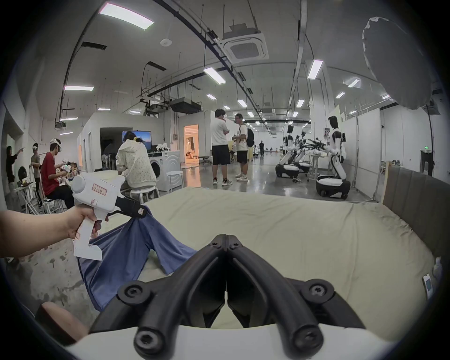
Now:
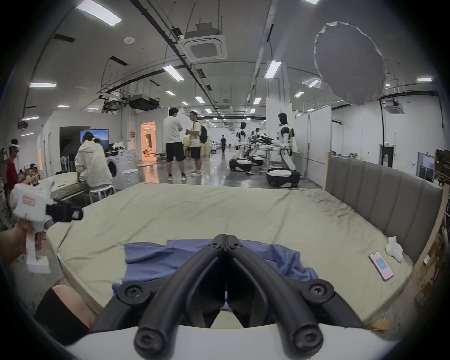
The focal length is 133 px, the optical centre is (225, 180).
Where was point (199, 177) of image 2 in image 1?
[245, 182]
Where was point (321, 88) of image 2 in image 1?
[361, 88]
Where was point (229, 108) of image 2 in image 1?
[271, 111]
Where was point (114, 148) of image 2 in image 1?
[158, 148]
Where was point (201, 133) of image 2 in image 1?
[247, 137]
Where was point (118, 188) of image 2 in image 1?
[161, 189]
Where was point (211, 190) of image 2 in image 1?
[273, 200]
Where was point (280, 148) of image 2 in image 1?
[332, 155]
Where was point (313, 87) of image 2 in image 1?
[354, 87]
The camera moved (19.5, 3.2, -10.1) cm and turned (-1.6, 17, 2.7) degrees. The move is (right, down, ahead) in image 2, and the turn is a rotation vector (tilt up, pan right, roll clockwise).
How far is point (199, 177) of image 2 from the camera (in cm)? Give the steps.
In image 1: (245, 182)
Lens distortion: small
Without the rotation = (245, 182) rotated by (1.6, -17, -2.7) degrees = (205, 178)
Parallax in x = 205 - 199 = 6 px, too small to triangulate
Estimated depth ≈ 355.7 cm
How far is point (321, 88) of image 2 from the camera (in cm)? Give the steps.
In image 1: (361, 88)
Lens distortion: too large to triangulate
Estimated depth ≈ 530.8 cm
